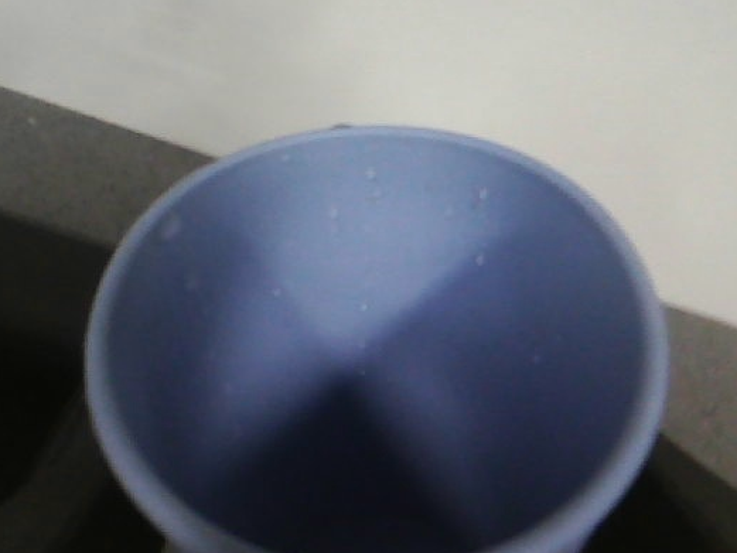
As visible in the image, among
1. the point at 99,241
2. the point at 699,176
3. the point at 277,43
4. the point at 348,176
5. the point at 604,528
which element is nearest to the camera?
the point at 604,528

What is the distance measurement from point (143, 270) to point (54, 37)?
334 mm

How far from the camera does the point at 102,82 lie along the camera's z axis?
0.394 m

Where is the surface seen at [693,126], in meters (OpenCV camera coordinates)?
(0.177, -0.082, 0.379)

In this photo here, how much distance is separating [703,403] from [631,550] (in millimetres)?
352

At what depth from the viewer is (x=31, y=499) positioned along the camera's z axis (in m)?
0.085

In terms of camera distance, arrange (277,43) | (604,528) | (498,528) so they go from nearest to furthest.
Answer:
(498,528) < (604,528) < (277,43)

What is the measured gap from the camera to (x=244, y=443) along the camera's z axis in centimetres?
13.1

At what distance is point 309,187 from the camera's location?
0.406ft

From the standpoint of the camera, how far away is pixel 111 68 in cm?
38.8

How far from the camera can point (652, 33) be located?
0.345 m

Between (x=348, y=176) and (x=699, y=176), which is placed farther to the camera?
(x=699, y=176)

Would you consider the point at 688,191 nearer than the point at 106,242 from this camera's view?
No

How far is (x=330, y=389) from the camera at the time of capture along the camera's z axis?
145 mm

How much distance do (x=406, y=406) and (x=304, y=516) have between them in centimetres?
5.5

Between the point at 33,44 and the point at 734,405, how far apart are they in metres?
0.447

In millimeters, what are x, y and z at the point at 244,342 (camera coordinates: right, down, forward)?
(-23, 12, 127)

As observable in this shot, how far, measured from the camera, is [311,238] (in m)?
0.129

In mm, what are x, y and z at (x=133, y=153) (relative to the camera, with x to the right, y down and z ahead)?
(-133, -70, 394)

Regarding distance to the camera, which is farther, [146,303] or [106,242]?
[106,242]

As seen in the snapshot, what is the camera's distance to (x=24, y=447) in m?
0.265

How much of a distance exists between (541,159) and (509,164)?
0.299 m

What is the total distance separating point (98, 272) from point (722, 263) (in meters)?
0.371
